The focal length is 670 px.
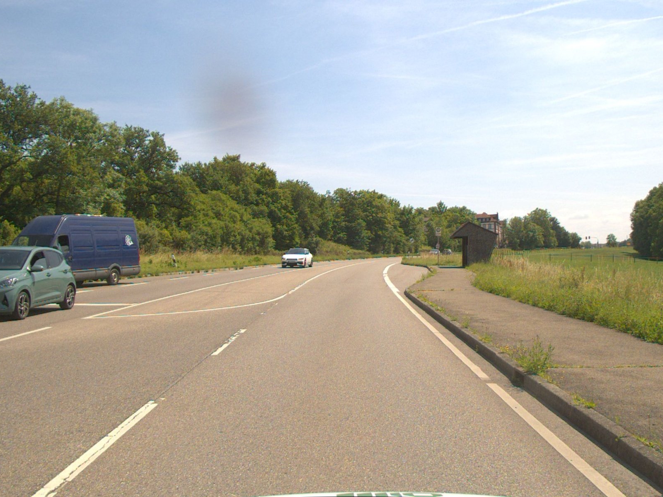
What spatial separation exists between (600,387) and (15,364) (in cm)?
713

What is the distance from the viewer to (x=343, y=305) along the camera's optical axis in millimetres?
18159

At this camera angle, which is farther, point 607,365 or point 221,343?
point 221,343

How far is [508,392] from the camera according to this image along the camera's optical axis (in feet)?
23.4

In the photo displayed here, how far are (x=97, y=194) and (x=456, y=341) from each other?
46796 millimetres

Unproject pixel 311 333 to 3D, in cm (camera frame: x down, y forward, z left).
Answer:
(146, 1205, 36)

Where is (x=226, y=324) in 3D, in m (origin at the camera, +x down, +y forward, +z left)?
(1.45, 13.50, 2.10)

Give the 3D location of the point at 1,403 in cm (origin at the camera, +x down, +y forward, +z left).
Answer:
(144, 666, 322)

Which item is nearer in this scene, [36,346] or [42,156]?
[36,346]

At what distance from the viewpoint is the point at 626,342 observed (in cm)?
926

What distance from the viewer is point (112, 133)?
170 feet

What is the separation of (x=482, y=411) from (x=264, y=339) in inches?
220

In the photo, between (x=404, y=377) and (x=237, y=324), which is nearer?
(x=404, y=377)

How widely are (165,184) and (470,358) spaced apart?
186ft

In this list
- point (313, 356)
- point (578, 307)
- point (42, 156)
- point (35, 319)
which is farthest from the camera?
point (42, 156)

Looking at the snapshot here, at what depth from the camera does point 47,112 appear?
4752 cm

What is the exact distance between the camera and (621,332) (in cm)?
1039

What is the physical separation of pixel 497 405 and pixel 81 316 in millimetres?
11275

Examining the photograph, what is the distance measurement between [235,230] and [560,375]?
6512 cm

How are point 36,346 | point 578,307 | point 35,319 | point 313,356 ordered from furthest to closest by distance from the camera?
point 35,319 → point 578,307 → point 36,346 → point 313,356

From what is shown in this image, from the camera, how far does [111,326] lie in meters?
13.2

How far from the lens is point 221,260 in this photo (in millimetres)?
56916

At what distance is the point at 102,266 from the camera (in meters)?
27.6
